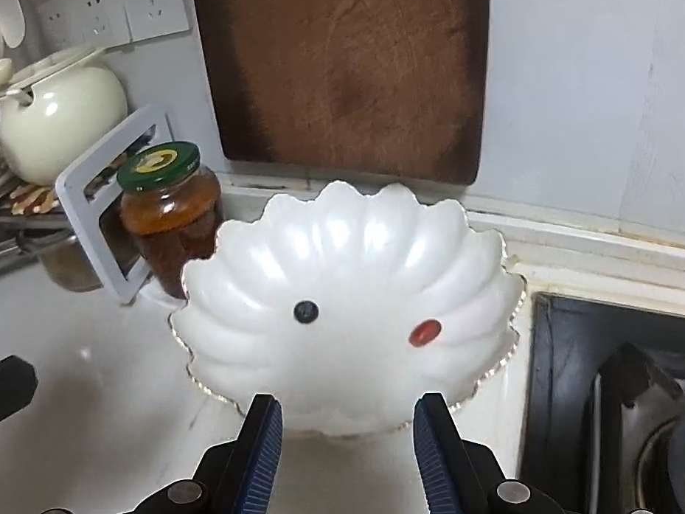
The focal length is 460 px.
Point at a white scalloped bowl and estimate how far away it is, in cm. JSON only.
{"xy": [383, 264], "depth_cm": 45.4}
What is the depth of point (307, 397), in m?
0.353
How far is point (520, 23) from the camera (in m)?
0.312
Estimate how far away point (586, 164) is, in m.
0.375
